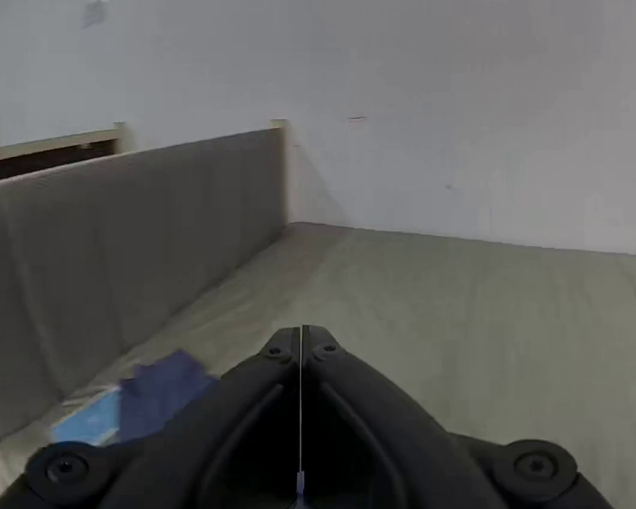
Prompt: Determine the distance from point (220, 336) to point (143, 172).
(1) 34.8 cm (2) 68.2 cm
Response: 1

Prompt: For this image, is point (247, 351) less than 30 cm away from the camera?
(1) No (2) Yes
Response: 1

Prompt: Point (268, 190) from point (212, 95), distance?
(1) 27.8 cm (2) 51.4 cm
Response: 2

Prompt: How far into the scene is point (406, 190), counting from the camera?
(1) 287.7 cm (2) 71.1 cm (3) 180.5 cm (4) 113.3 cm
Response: 4

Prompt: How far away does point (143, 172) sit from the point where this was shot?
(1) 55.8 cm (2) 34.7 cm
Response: 1

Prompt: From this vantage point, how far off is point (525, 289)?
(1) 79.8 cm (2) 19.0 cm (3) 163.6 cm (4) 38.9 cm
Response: 1

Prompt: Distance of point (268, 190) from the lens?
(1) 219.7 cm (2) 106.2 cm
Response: 2

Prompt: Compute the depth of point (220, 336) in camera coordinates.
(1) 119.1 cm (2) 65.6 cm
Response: 2

